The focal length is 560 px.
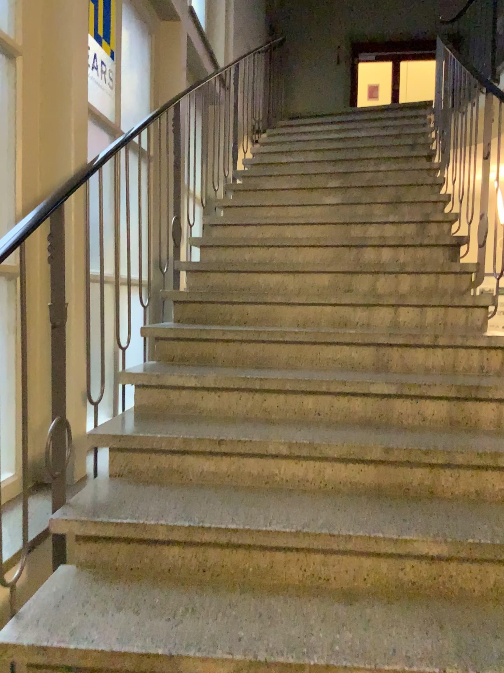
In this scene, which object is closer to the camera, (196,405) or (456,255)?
(196,405)

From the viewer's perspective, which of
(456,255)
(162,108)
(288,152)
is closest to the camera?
(162,108)

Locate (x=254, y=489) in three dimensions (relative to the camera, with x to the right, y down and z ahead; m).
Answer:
(0.01, 0.53, 1.84)

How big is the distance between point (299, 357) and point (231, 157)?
103 inches

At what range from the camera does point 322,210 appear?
12.4 feet

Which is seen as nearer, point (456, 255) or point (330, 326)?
point (330, 326)

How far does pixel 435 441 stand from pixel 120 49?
3240 millimetres

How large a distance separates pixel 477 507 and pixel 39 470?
157 cm

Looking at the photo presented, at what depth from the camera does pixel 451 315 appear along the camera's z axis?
2541 mm

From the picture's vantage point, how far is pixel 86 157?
2330 millimetres

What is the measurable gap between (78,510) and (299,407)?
0.84 meters

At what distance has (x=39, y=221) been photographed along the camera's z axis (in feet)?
5.47

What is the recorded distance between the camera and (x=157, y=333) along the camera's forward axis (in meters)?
2.55

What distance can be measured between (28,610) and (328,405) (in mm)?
1163

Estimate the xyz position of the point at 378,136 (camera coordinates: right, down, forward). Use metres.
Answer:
(1.13, -1.71, 4.97)

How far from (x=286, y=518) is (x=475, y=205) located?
7.34 feet

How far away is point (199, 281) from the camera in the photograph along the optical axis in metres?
2.92

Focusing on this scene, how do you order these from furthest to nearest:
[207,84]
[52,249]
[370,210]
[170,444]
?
[207,84] → [370,210] → [170,444] → [52,249]

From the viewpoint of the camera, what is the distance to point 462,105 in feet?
10.8

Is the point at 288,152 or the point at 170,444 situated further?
the point at 288,152

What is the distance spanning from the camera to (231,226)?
359 cm

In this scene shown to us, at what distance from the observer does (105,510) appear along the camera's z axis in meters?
1.66

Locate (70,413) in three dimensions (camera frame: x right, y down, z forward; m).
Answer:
(-0.55, 0.25, 1.70)
